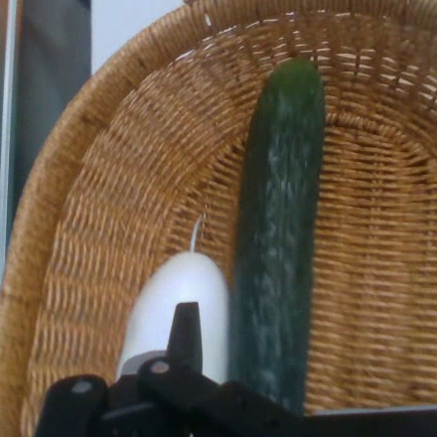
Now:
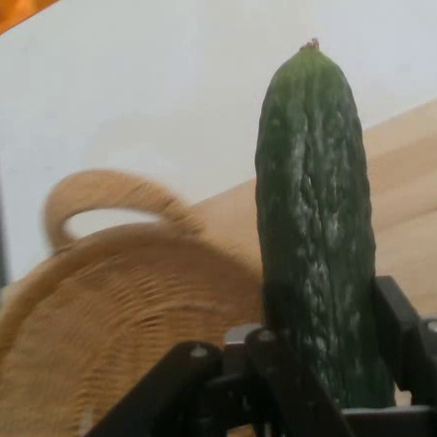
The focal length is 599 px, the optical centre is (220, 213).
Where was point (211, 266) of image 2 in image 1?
[400, 61]
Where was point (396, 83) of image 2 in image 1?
out of view
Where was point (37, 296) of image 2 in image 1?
[144, 68]
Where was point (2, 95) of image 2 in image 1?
out of view
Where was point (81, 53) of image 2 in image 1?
out of view
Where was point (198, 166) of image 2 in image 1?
out of view
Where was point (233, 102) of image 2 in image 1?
out of view
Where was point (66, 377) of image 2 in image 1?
[153, 195]
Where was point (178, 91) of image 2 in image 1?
out of view
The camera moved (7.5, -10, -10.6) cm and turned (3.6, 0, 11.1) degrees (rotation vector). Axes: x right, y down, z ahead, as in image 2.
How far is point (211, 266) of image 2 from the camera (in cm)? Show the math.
In image 1: (400, 61)
Lens distortion: small
Without the rotation = (400, 61) rotated by (-3.6, 0, -11.1) degrees = (369, 69)
Parallax in y = 69 - 266 = -197 px
Pixels from centre = 69 - 213 = -144 px
Depth = (focal length * move down - pixels from centre * move ahead) / parallax = (599 * (-10) - (-144) * (-10.6)) / (-197) = (-5990 - 1526.4) / (-197) = -7516.4 / (-197) = 38.2 cm
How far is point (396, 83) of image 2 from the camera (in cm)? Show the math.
In image 1: out of view, so can't triangulate
Depth by eye ~ 40.8 cm
